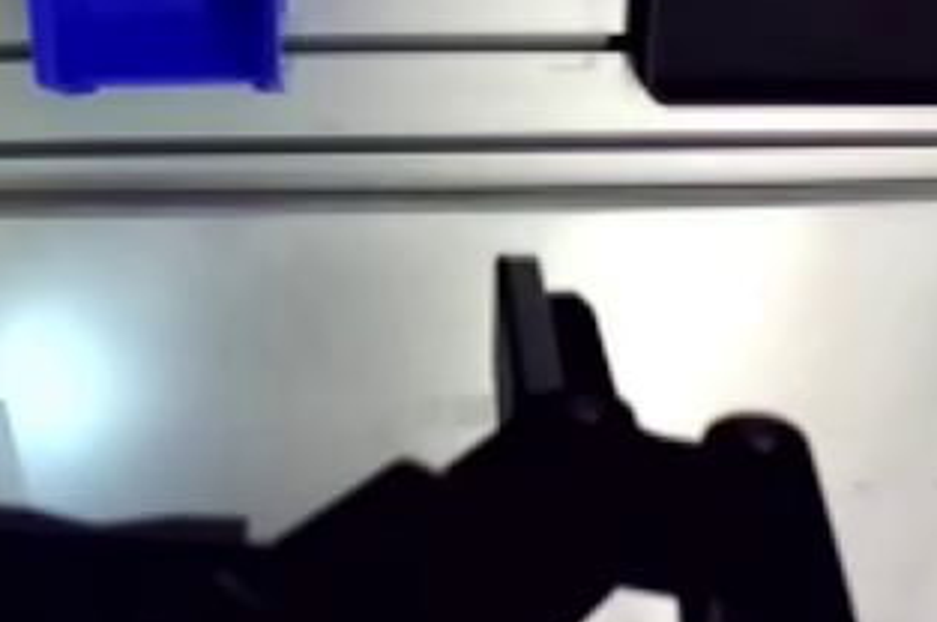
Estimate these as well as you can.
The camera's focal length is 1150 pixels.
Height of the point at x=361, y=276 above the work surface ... 0 millimetres
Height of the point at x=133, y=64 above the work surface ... 29 millimetres
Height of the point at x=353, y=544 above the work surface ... 429 millimetres
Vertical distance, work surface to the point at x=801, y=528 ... 425 millimetres
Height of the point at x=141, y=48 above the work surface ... 21 millimetres
